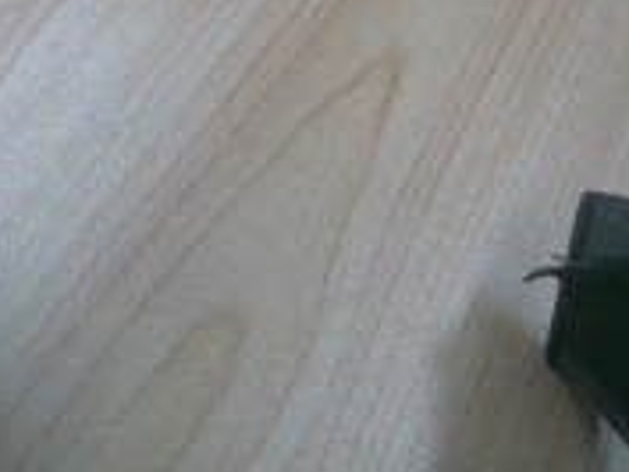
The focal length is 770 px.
Please report the distance between the lens and the spot at pixel column 527, row 51.
Answer: 12.8 centimeters
Please report the distance between the lens and the spot at pixel column 278, row 271.
Answer: 10.5 centimeters
Please report the distance between the lens and the spot at pixel column 335, row 94.
Answer: 11.9 centimeters
Please report the distance between the lens and the spot at pixel column 79, row 154.
Answer: 10.7 centimeters
Please report the distance between the lens and the spot at pixel column 30, row 30.
Answer: 11.4 centimeters
